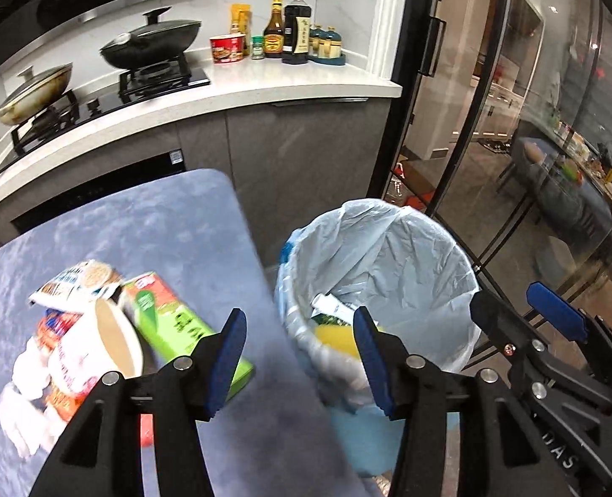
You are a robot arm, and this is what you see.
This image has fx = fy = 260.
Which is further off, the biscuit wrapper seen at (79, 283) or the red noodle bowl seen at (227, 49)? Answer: The red noodle bowl
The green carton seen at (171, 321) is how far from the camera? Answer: Approximately 19.6 cm
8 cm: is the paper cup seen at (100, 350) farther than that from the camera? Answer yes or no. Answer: Yes
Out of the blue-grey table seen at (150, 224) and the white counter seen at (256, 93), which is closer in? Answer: The blue-grey table
